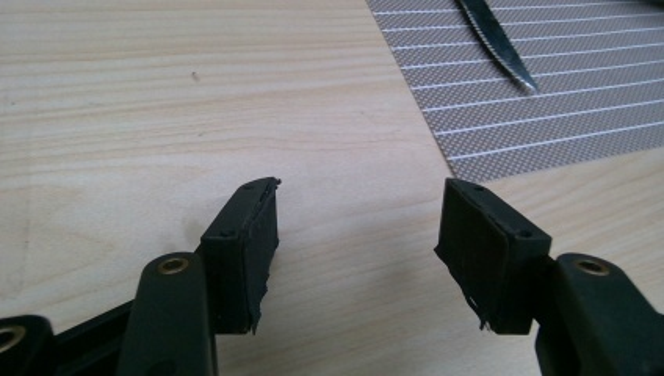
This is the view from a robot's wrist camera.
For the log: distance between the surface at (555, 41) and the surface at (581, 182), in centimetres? 9.2
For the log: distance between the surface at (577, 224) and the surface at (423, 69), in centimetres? 9.3
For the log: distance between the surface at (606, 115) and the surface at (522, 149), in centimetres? 5.9
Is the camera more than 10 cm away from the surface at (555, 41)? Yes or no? Yes
